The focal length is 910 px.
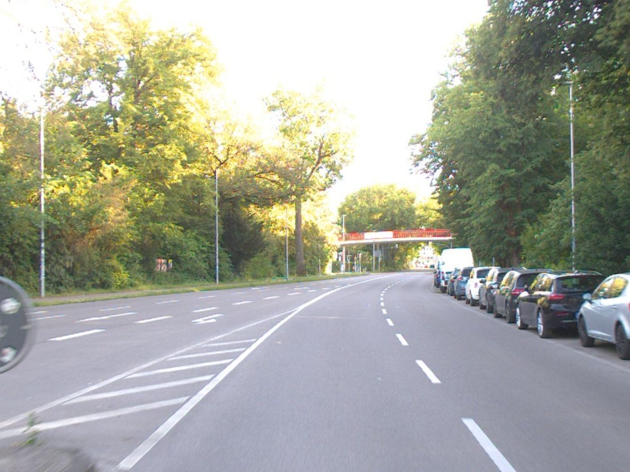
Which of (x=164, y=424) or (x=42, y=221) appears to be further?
(x=42, y=221)

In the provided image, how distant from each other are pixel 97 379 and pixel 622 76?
61.8ft

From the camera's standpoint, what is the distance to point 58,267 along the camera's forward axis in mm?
44034

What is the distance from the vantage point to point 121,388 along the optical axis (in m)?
12.0

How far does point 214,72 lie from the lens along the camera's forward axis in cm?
6232

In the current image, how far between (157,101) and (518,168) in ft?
81.5

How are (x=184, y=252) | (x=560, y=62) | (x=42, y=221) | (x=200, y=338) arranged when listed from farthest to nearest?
(x=184, y=252) → (x=42, y=221) → (x=560, y=62) → (x=200, y=338)

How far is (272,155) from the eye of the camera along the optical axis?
2939 inches

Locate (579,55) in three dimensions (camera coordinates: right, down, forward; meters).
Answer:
(6.52, -4.24, 22.44)

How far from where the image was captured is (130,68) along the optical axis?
59.7 metres

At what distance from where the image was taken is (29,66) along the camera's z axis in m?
37.1

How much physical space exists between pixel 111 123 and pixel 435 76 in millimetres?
21272

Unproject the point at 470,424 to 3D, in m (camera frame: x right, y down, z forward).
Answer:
(1.59, 1.84, 9.24)

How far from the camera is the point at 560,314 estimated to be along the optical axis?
19.6 m

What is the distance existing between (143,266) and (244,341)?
3987cm

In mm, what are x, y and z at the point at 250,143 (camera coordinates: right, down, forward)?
(-4932, -6699, 70039)

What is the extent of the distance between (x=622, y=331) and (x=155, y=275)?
153 ft

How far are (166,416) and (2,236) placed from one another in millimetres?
30778

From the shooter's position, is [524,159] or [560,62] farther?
[524,159]

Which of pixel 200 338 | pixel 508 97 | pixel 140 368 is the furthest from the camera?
pixel 508 97

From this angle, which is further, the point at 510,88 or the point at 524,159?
the point at 524,159

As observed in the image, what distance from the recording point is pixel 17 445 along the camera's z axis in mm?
8015

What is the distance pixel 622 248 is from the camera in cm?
3301
